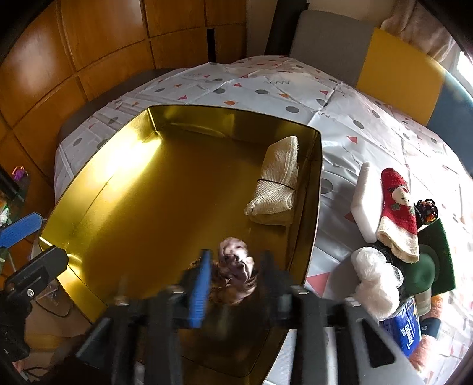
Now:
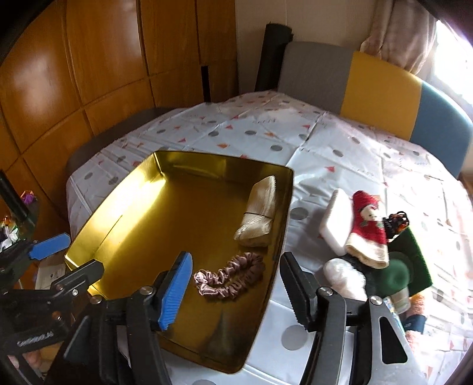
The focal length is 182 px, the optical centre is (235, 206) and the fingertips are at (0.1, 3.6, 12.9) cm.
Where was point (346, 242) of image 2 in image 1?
[379, 228]
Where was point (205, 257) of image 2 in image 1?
[206, 236]
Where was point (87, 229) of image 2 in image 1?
[65, 202]
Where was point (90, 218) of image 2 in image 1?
[68, 188]
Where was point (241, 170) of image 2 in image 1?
[253, 127]
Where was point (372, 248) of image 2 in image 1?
[403, 238]
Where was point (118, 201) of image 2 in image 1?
[102, 166]
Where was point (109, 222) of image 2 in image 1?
[92, 191]
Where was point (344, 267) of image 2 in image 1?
[377, 259]
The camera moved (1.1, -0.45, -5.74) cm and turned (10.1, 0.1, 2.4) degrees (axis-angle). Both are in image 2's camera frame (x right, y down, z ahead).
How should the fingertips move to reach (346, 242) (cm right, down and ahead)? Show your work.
Match in image 1: (379, 228)
Lens distortion: too large to triangulate
Estimated depth: about 20.3 cm
Right of the camera: about 14.6 cm
Down from the camera: about 4.7 cm
From the fingertips = (right, down, depth) - fingertips = (14.6, 4.7, 20.3) - (0.1, 3.6, 12.9) = (14.5, 1.1, 7.4) cm
Between the fingers? no
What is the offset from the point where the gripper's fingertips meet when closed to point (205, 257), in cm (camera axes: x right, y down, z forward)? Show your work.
Match in image 1: (206, 236)
Lens distortion: too large to triangulate
Estimated depth: about 22.7 cm
Right of the camera: about -3.8 cm
Down from the camera: about 6.6 cm
From the fingertips = (right, down, depth) - fingertips = (-3.8, 6.6, 22.7) - (0.1, 3.6, 12.9) = (-3.9, 3.0, 9.8) cm
Between the fingers? no
